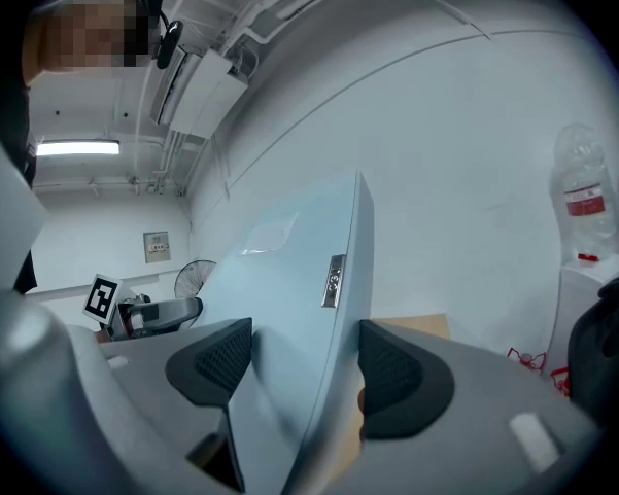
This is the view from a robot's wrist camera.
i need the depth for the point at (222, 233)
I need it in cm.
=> 200 cm
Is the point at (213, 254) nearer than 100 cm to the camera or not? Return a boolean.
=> False
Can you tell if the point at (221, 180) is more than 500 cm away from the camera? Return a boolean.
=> False
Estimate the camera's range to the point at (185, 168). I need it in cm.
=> 244 cm
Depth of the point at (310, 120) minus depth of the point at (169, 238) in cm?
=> -165 cm
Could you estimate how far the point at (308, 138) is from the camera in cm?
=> 107 cm
